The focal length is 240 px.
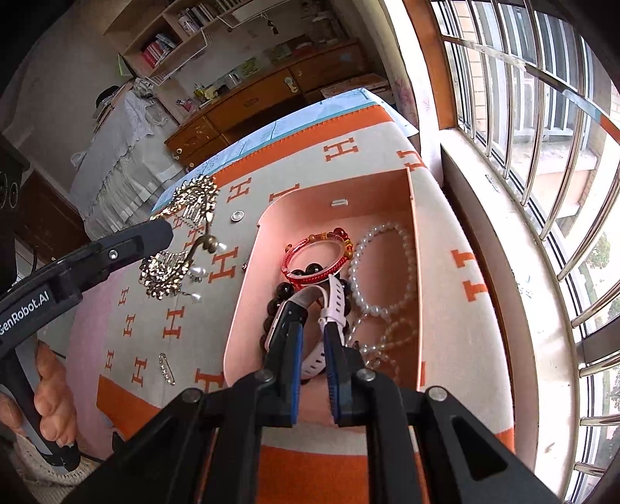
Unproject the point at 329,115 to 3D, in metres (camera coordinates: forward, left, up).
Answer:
(0.381, -0.035, 0.286)

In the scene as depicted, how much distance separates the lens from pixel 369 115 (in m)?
0.318

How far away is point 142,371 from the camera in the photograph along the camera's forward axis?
260 mm

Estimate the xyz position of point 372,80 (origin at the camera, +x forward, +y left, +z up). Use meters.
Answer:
(0.661, -0.232, 0.697)

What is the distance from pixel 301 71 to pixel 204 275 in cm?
103.2

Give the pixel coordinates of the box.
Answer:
(412,217)

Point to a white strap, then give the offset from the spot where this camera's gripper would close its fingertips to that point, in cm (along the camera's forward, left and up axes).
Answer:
[334, 298], offset (2.2, -1.4, 1.6)

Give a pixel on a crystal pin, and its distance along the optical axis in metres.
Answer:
(167,368), 0.237 metres

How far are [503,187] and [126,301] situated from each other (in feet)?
3.402

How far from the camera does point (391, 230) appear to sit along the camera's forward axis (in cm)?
19.4

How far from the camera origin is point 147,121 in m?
1.013

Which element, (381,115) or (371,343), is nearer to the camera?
(371,343)

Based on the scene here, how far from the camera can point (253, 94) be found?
35.27 inches

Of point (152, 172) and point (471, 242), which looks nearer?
point (471, 242)

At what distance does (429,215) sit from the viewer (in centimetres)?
18.9

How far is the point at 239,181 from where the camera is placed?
382 mm

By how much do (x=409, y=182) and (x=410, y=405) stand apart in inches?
5.66

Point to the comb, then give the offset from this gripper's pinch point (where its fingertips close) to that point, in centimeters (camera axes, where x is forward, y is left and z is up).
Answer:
(165, 274), offset (-1.7, 8.0, 3.3)

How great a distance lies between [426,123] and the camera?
587 millimetres

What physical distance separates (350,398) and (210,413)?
1.85 inches

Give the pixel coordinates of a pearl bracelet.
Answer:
[387,267]

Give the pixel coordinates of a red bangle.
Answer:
(316, 258)

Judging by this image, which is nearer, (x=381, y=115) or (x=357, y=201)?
(x=357, y=201)
